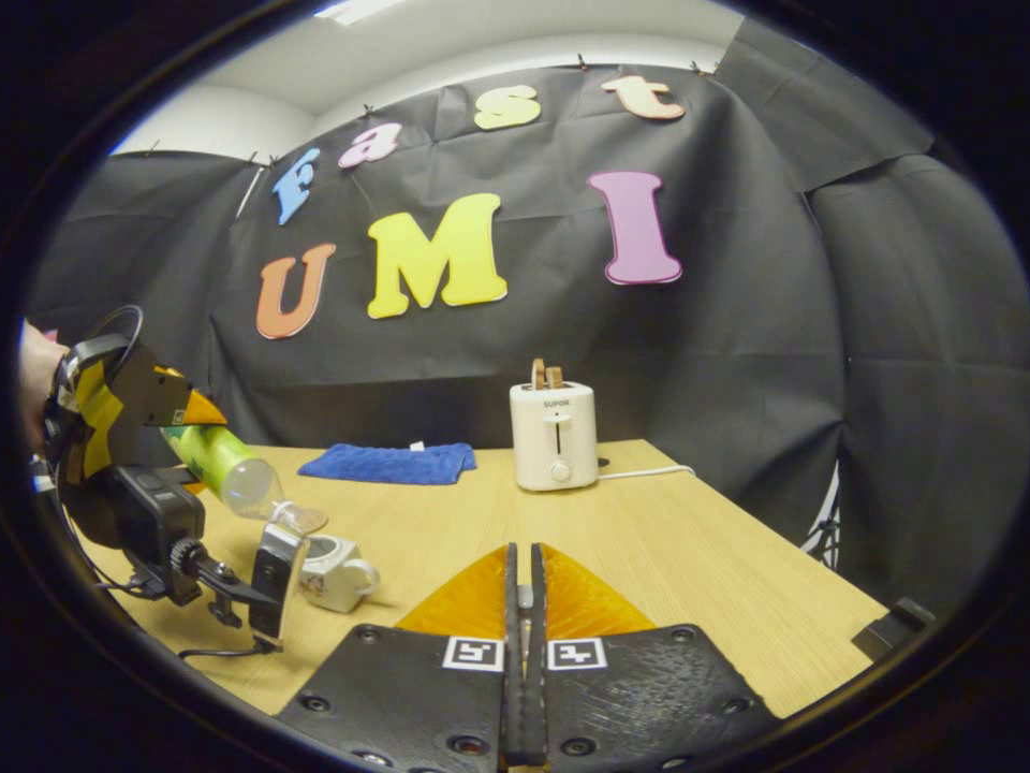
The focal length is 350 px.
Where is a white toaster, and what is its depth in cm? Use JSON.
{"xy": [554, 434], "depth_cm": 51.0}
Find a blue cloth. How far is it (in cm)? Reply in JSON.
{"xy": [388, 463], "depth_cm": 67.3}
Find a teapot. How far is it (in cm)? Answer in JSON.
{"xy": [335, 571], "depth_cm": 21.5}
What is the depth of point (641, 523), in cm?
38.4
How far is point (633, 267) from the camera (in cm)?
65.9
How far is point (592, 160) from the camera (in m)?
0.632
